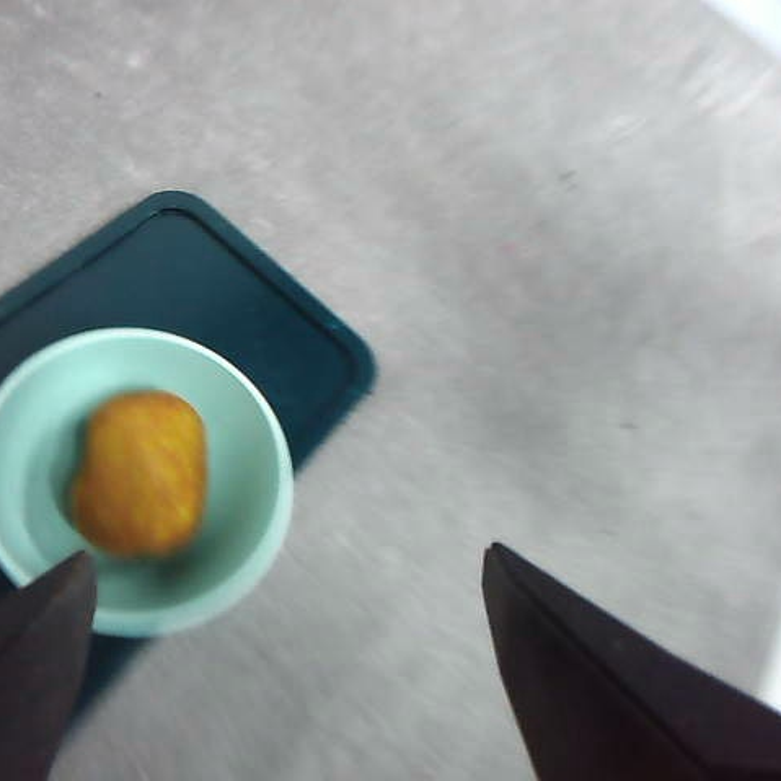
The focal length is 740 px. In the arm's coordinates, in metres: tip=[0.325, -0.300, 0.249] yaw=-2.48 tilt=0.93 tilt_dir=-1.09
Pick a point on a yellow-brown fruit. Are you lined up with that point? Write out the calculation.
Yellow-brown fruit: at (137, 470)
Spot straight below the gripper: (173, 736)
Gap right in the picture ≈ -0.026 m
Gap up in the picture ≈ 0.091 m
Picture right, in the arm's axes = (cos(yaw), sin(yaw)) = (cos(-2.48), sin(-2.48)) = (-0.789, -0.614)
Picture up, in the arm's axes = (-sin(yaw), cos(yaw)) = (0.614, -0.789)
Move = gap right · picture right + gap up · picture up = -0.026 · (-0.789, -0.614) + 0.091 · (0.614, -0.789) = (0.076, -0.056) m
Target = tip + move = (0.325, -0.300) + (0.076, -0.056) = (0.401, -0.356) m
Length of the move = √(0.076² + (-0.056)²) = 0.094 m
Lined up (within 0.02 m)? 0.094 ≥ 0.02, so no
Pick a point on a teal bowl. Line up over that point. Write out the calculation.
Teal bowl: at (20, 426)
Spot straight below the gripper: (173, 736)
Gap right in the picture ≈ -0.075 m
Gap up in the picture ≈ 0.108 m
Picture right, in the arm's axes = (cos(yaw), sin(yaw)) = (cos(-2.48), sin(-2.48)) = (-0.789, -0.614)
Picture up, in the arm's axes = (-sin(yaw), cos(yaw)) = (0.614, -0.789)
Move = gap right · picture right + gap up · picture up = -0.075 · (-0.789, -0.614) + 0.108 · (0.614, -0.789) = (0.125, -0.039) m
Target = tip + move = (0.325, -0.300) + (0.125, -0.039) = (0.450, -0.339) m
Length of the move = √(0.125² + (-0.039)²) = 0.131 m
Already lined up (within 0.02 m)? 0.131 ≥ 0.02, so no
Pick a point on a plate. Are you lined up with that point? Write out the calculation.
Plate: at (243, 545)
Spot straight below the gripper: (173, 736)
Gap right in the picture ≈ 0.019 m
Gap up in the picture ≈ 0.065 m
Picture right, in the arm's axes = (cos(yaw), sin(yaw)) = (cos(-2.48), sin(-2.48)) = (-0.789, -0.614)
Picture up, in the arm's axes = (-sin(yaw), cos(yaw)) = (0.614, -0.789)
Move = gap right · picture right + gap up · picture up = 0.019 · (-0.789, -0.614) + 0.065 · (0.614, -0.789) = (0.025, -0.063) m
Target = tip + move = (0.325, -0.300) + (0.025, -0.063) = (0.350, -0.363) m
Length of the move = √(0.025² + (-0.063)²) = 0.068 m
Lined up (within 0.02 m)? 0.068 ≥ 0.02, so no
